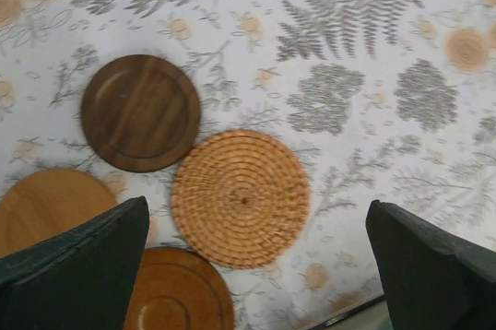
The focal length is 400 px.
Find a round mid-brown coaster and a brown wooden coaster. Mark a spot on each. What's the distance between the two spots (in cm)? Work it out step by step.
Round mid-brown coaster: at (239, 192), depth: about 30.8 cm
Brown wooden coaster: at (57, 198), depth: about 28.6 cm
Difference in the image plane: about 13.1 cm
Depth difference = 30.8 - 28.6 = 2.2 cm
Distance = sqrt(difference in the image plane^2 + depth difference^2) = sqrt(13.1^2 + 2.2^2) = 13.3 cm
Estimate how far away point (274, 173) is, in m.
0.313
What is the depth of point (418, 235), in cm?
10.7
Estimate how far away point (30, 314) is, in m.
0.074
